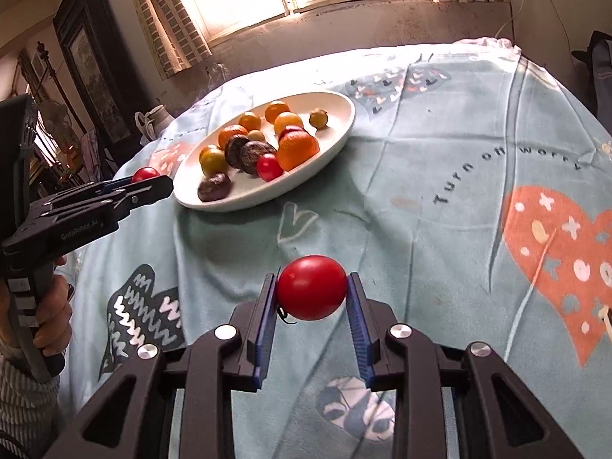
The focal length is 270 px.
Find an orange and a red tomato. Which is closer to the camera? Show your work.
Orange: pixel (297, 146), depth ≈ 25.5 cm
Red tomato: pixel (312, 286), depth ≈ 10.8 cm
Compare the depths: 10.8 < 25.5
Closer to the camera: red tomato
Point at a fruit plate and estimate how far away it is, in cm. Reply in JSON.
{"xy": [331, 146], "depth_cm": 25.3}
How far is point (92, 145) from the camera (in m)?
1.446
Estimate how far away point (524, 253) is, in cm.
14.1
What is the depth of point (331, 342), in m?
0.156
